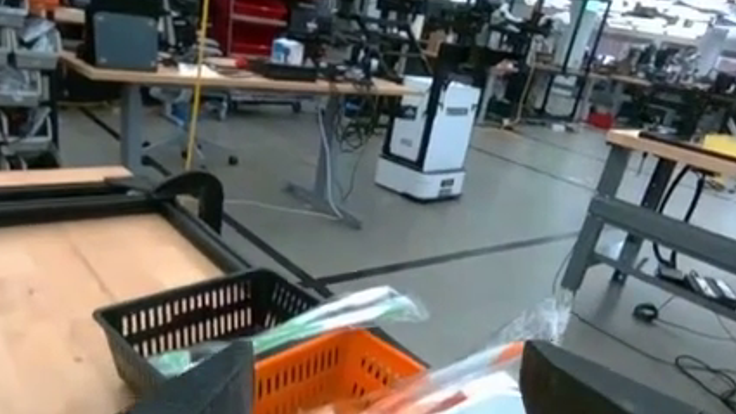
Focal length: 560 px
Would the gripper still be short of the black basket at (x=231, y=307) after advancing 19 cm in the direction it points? yes
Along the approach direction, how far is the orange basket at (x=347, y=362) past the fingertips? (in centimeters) 25.9
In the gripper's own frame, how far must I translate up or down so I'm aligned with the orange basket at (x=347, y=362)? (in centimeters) down 15.0
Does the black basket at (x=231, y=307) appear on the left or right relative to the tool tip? left
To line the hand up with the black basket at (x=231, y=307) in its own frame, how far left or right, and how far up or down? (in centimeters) left 9.3; down 13.4
